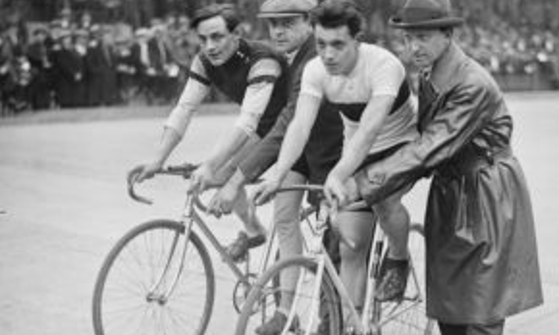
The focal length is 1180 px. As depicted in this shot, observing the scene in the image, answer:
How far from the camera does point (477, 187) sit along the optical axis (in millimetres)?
4644

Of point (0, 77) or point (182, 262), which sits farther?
point (0, 77)

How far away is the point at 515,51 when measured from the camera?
11.7 metres

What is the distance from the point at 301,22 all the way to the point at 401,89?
1.95 feet

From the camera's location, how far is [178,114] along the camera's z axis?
5425 millimetres

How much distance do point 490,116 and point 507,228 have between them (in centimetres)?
45

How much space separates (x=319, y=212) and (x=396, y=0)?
11.4 ft

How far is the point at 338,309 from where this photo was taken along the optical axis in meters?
4.88

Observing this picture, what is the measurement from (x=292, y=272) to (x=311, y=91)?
2.83ft

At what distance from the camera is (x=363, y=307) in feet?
17.2

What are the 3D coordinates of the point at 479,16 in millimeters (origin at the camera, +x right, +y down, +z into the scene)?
(1599, -1210, 9539)

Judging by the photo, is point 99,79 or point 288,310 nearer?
point 288,310

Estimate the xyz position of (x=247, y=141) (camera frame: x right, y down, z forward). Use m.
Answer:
(-0.16, -0.13, 5.99)

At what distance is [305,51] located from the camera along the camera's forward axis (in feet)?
18.8

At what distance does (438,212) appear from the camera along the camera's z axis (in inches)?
186

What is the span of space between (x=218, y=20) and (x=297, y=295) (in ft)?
4.65

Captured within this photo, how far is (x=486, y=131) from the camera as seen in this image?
4.71 meters

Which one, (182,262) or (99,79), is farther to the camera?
(99,79)

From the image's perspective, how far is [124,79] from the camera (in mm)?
15847

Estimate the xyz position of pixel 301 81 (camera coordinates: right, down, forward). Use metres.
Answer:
(0.10, -0.39, 5.41)

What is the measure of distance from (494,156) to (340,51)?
0.78 metres
